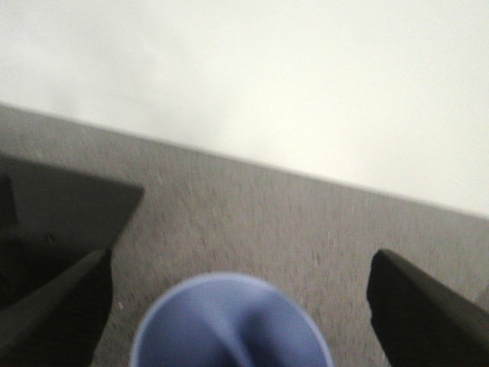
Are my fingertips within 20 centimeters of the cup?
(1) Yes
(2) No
1
